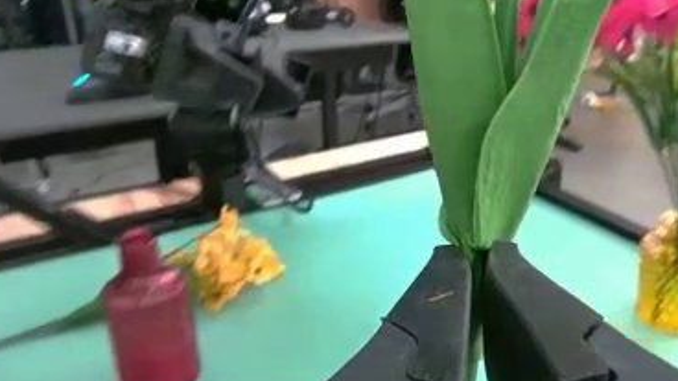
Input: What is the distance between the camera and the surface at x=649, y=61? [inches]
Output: Around 15.9in
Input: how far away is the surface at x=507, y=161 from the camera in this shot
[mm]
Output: Around 101mm
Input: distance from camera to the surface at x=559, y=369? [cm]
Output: Around 6.1cm
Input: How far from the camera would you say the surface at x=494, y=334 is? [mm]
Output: Around 87mm
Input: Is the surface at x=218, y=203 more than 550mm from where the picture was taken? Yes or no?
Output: Yes
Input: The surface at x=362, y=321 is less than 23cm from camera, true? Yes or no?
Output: No
